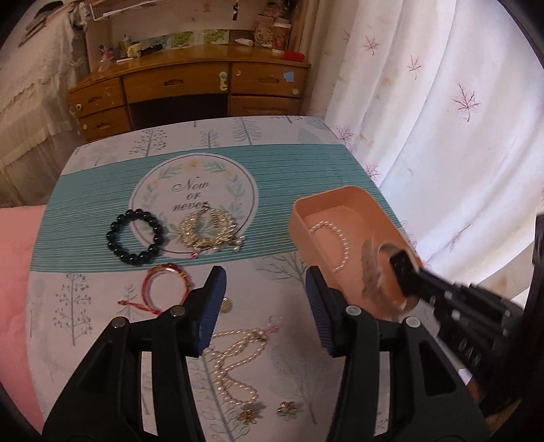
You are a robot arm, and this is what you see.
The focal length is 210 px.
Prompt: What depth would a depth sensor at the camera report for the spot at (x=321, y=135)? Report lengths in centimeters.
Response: About 45.9 cm.

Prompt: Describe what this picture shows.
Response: A black robotic gripper reaches over a patterned table with several bracelets and small trinkets on it, next to an open brown box with a beaded bracelet inside.

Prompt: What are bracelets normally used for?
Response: They are worn around the wrist as jewellery.

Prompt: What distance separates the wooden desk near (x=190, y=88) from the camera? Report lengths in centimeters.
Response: About 76.0 cm.

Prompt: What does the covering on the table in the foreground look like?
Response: It is white and green with a floral pattern.

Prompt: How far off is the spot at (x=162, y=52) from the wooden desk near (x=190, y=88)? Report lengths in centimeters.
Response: About 49.5 cm.

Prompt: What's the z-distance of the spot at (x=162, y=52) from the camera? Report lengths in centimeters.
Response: About 84.0 cm.

